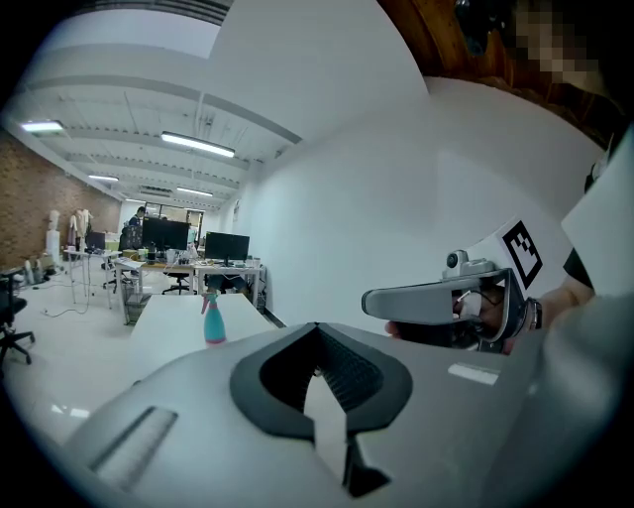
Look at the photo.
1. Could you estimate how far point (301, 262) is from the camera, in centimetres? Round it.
Estimated at 159 centimetres.
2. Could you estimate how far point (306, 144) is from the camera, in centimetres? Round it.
Estimated at 174 centimetres.
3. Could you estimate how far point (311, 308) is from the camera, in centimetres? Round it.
Estimated at 143 centimetres.
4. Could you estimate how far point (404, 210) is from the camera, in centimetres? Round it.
Estimated at 88 centimetres.
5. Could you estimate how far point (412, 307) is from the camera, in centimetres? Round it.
Estimated at 10 centimetres.
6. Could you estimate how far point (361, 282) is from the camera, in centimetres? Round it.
Estimated at 108 centimetres.
